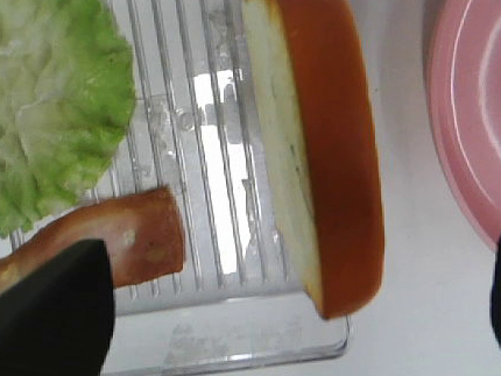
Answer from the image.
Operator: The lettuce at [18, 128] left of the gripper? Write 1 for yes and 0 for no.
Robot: 1
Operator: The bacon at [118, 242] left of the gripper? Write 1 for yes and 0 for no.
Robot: 1
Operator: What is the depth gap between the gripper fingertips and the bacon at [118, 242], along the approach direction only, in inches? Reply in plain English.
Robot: The gripper's remaining advance to be level with the bacon at [118, 242] is 5.6 inches.
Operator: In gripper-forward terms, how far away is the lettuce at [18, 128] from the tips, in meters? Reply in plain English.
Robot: The forward offset of the lettuce at [18, 128] from the gripper's fingertips along the approach axis is 0.120 meters.
